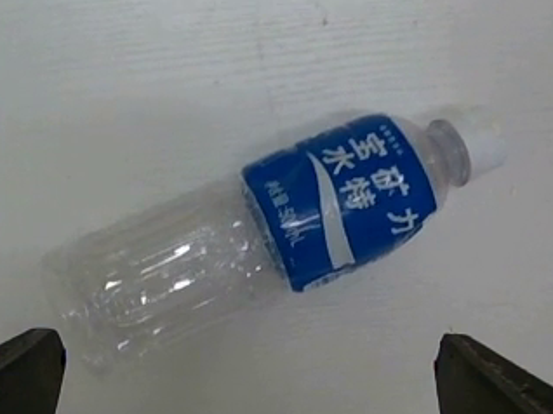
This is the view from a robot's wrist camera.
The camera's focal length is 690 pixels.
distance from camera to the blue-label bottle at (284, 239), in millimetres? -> 275 mm.
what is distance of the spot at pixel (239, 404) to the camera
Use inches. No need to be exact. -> 14 in.
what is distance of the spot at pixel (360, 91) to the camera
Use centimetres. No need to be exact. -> 33 cm.
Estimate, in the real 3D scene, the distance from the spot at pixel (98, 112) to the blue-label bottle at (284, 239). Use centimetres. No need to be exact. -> 11 cm.
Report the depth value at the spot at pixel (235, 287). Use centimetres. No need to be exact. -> 34 cm.
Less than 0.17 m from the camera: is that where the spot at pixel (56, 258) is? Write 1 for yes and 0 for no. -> 0
